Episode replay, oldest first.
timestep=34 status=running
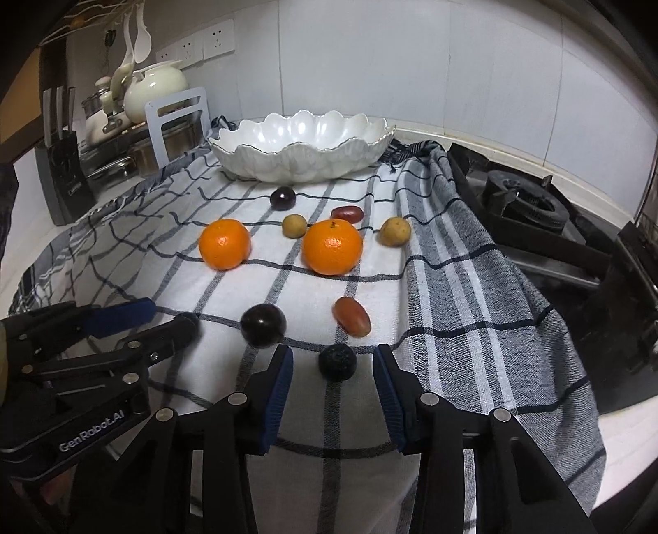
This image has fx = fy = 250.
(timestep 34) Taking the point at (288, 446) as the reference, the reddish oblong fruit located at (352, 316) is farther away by 4.5 cm.
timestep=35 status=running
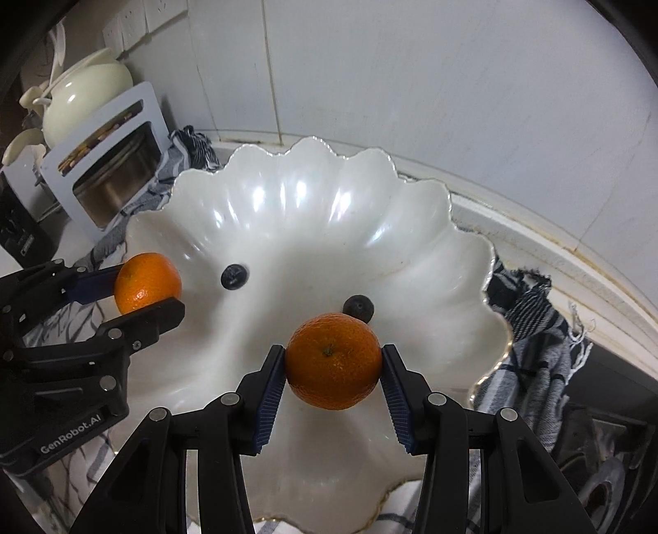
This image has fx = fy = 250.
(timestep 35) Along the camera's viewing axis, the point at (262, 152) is 20.8 cm out.
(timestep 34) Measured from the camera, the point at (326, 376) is 13.6 cm away.
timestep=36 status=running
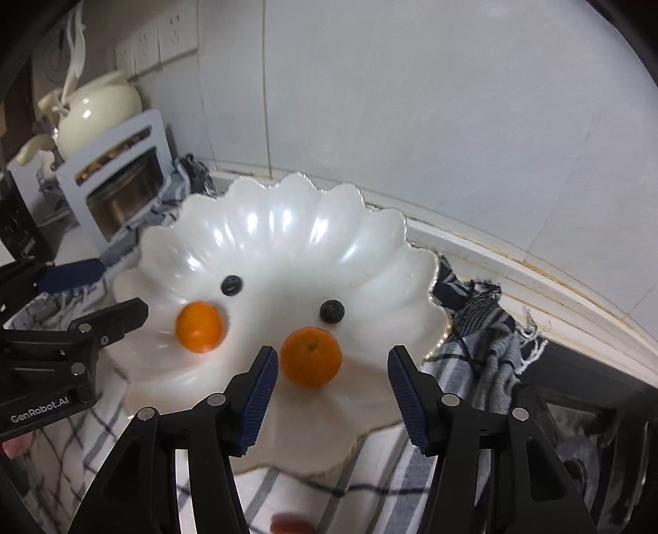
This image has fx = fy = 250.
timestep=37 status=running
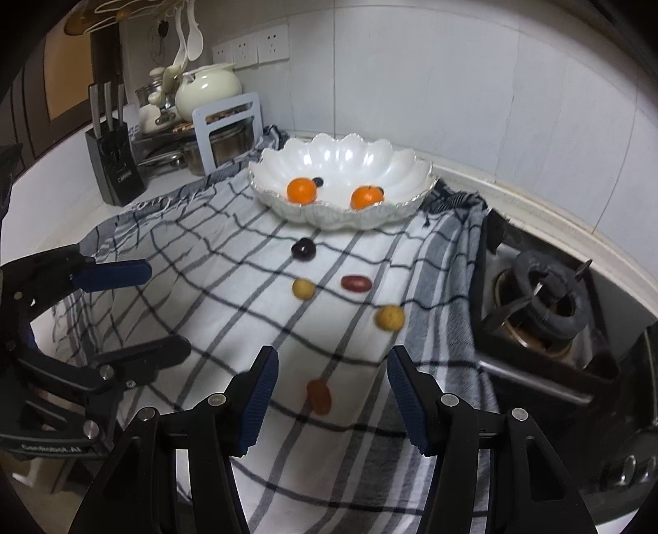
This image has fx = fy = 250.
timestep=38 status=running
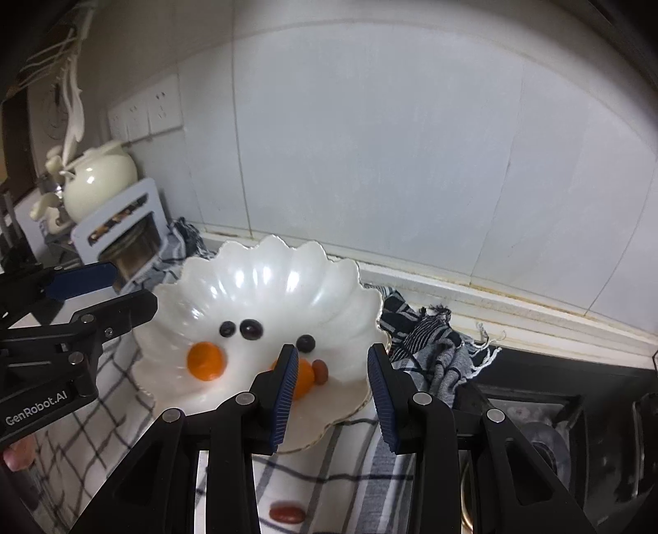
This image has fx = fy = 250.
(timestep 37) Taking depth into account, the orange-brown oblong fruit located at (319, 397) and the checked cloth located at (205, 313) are 15.3 cm apart.
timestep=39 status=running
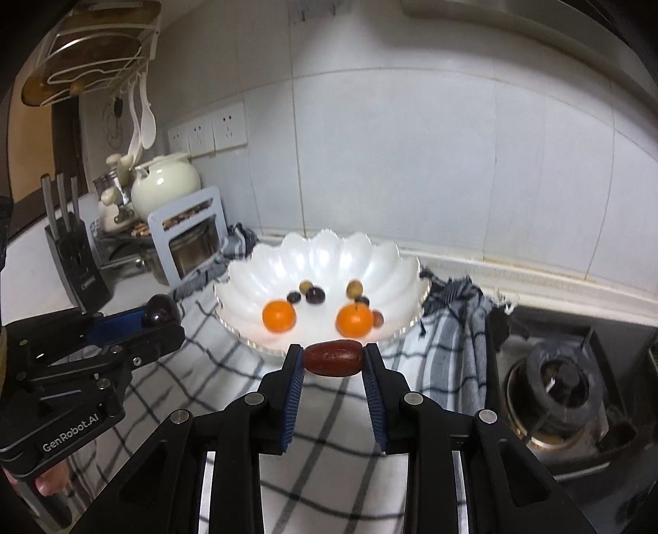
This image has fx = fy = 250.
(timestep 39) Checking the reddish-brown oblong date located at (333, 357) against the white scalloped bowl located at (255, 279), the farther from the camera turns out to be the white scalloped bowl.
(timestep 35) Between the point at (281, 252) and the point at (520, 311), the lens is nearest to the point at (520, 311).
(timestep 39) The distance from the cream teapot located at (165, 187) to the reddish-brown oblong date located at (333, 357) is 46.3 cm.
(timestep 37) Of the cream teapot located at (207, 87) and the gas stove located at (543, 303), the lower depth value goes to the gas stove.
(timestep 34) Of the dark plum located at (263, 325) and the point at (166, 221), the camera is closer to the dark plum located at (263, 325).
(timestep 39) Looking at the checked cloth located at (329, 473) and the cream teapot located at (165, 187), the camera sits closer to the checked cloth.
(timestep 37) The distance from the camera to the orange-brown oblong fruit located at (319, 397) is 18.2 cm.
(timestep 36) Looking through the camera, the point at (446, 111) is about 17.3 cm away.
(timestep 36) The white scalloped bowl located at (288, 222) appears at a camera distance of 27.5 cm.
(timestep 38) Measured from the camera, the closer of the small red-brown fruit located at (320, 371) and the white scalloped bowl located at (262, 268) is the small red-brown fruit.
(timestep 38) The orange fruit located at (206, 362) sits 23.5 cm from the camera.
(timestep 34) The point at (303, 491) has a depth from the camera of 9.2 cm.
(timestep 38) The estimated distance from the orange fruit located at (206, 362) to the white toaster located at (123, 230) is 27.4 cm.
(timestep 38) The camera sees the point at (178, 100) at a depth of 25.2 cm.
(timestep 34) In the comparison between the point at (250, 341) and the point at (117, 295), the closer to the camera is the point at (250, 341).
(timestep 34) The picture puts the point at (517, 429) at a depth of 5.0 cm.
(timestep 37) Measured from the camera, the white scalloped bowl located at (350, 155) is 44.2 cm away.
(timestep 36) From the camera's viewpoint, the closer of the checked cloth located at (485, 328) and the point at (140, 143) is the checked cloth located at (485, 328).
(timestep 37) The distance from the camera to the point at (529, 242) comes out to 25.8 cm.
